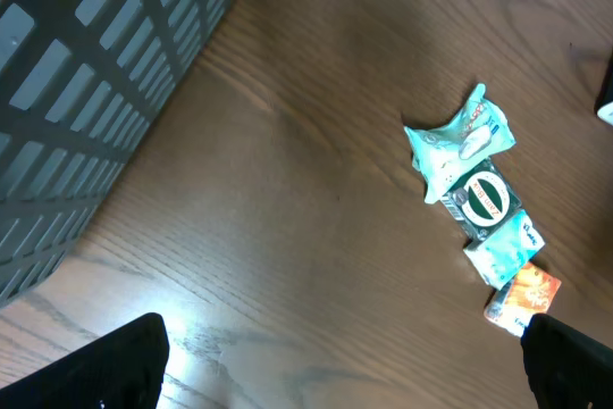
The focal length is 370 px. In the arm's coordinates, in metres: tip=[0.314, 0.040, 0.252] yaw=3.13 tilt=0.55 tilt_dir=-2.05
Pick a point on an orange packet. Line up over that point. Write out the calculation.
Orange packet: pixel (525, 297)
Spot straight below the gripper: (267, 249)
Error right in the image ≈ 0.262 m
Error up in the image ≈ -0.051 m
Image right, in the arm's axes = (cos(yaw), sin(yaw)) = (cos(3.13), sin(3.13)) = (-1.000, 0.012)
Image up, in the arm's axes = (-sin(yaw), cos(yaw)) = (-0.012, -1.000)
Move = error right · image right + error up · image up = 0.262 · (-1.000, 0.012) + (-0.051) · (-0.012, -1.000) = (-0.261, 0.054) m
Goal = tip + move = (0.314, 0.040) + (-0.261, 0.054) = (0.053, 0.094) m
Length of the move = √((-0.261)² + 0.054²) = 0.267 m
Already lined up (within 0.02 m)? 0.267 ≥ 0.02, so no
